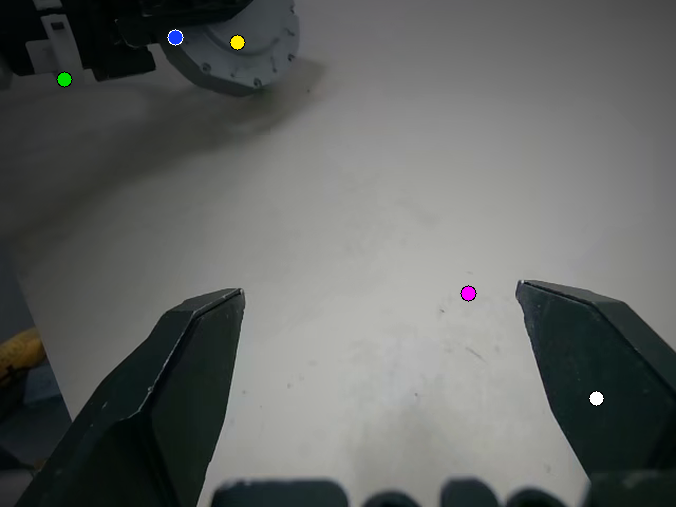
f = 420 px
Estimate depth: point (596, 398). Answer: I'd estimate 0.074 m.
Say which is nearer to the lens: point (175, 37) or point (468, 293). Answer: That would be point (468, 293).
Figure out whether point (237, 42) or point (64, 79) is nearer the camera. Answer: Point (64, 79) is nearer.
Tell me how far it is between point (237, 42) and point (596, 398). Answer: My estimate is 0.259 m.
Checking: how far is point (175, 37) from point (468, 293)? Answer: Straight line: 0.209 m.
